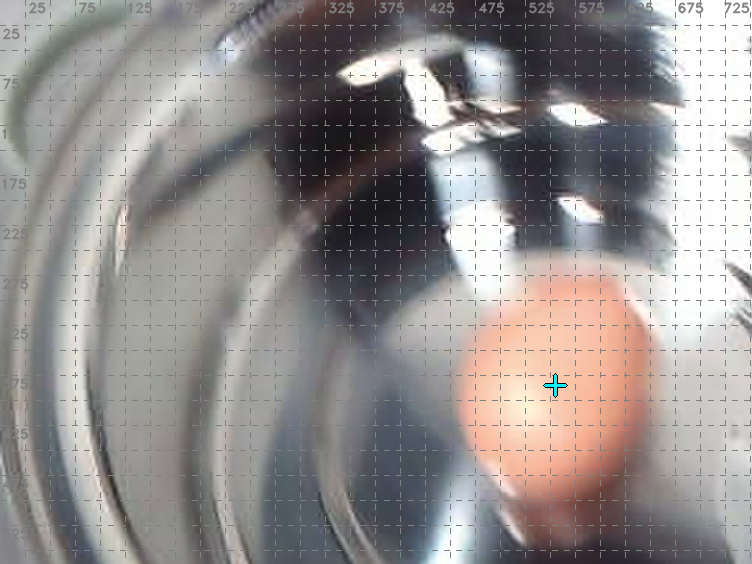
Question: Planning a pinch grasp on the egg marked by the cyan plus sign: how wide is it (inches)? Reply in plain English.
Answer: Close to 1.8 in.

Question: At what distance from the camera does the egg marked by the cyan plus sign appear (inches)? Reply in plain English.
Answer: I'd estimate 10.7 in.

